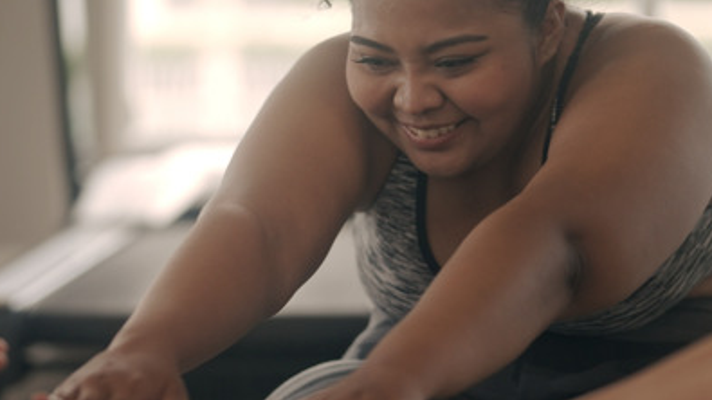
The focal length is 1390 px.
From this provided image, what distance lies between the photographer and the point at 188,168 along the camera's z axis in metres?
4.30

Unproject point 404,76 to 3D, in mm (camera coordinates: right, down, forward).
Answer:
(47, -120, 1342)

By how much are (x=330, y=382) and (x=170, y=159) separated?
3.05 m

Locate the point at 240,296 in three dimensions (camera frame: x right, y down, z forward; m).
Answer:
(-0.11, 0.09, 1.35)

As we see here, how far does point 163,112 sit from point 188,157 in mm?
615

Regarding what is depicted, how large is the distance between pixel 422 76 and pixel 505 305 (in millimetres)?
262

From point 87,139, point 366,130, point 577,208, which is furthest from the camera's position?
point 87,139

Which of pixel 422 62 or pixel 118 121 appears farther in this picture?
pixel 118 121

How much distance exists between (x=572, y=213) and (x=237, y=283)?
0.34 m

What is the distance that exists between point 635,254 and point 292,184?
0.37m

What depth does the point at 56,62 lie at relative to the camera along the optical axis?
4.27 metres

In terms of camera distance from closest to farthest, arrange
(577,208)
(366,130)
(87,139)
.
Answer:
(577,208) → (366,130) → (87,139)

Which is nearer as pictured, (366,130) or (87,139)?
(366,130)

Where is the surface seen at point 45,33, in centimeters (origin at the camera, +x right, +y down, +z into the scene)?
(-99, -53, 446)

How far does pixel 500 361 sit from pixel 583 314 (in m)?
0.17

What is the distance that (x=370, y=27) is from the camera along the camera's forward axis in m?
1.35

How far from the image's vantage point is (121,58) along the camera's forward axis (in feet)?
15.1

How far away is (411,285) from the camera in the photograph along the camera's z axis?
1.49 m

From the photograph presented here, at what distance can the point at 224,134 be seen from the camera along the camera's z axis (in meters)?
5.01

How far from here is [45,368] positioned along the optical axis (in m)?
3.23

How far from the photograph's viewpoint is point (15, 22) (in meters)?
4.47

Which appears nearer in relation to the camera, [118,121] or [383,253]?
[383,253]

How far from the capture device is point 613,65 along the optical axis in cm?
138
